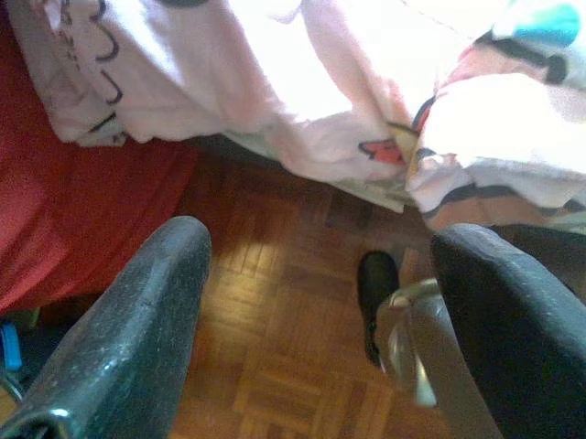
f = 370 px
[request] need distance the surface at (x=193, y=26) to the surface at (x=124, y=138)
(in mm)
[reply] 230
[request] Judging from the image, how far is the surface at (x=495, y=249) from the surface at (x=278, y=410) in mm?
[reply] 689
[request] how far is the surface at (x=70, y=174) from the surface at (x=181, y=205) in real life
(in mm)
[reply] 270
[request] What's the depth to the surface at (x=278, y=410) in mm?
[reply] 671
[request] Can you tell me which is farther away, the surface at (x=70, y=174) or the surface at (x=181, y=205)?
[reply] surface at (x=181, y=205)
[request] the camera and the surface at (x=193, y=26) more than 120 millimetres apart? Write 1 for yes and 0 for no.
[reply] 1
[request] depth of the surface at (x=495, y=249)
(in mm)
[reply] 80
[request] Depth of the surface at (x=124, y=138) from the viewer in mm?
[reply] 433
